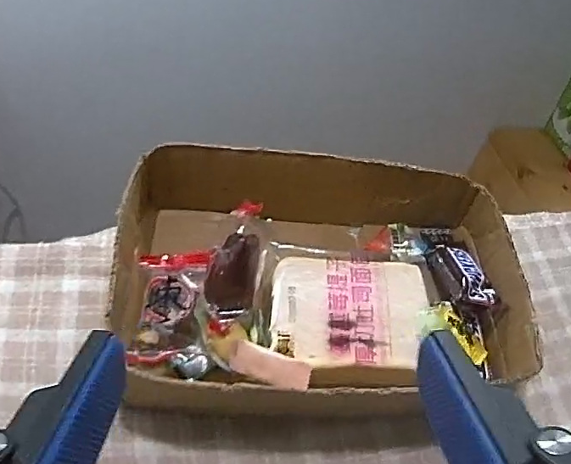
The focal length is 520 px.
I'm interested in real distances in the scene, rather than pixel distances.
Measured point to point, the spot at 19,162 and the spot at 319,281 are 0.689 meters apart.
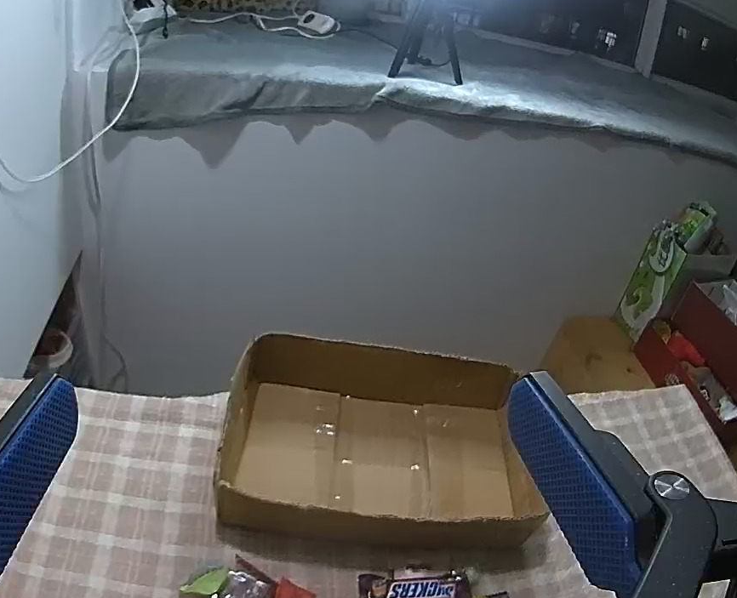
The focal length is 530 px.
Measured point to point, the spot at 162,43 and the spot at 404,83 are 0.408 meters apart.
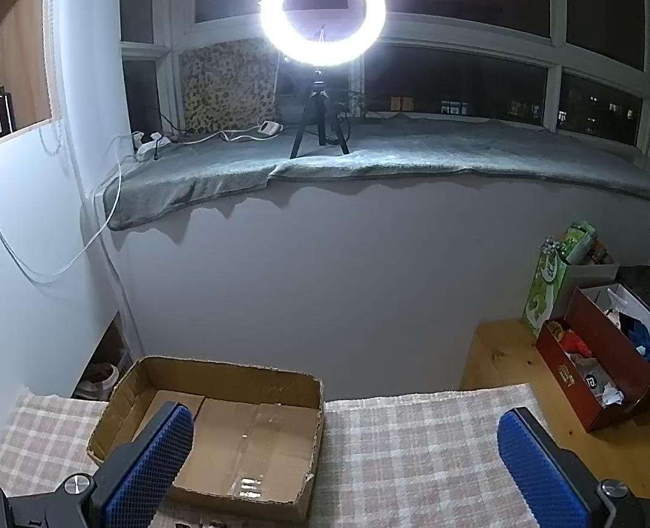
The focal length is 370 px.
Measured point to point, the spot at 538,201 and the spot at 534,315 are 0.312 meters apart.
